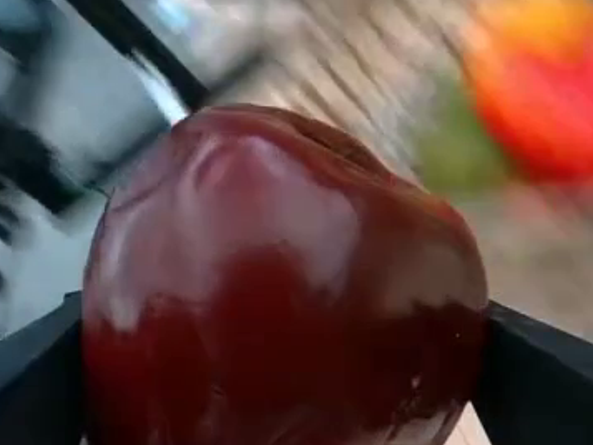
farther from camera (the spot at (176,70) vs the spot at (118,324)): spot at (176,70)
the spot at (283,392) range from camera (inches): 3.0
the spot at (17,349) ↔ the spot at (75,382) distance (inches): 0.6
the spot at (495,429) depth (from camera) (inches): 3.8
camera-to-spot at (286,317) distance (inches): 3.0
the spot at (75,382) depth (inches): 3.4
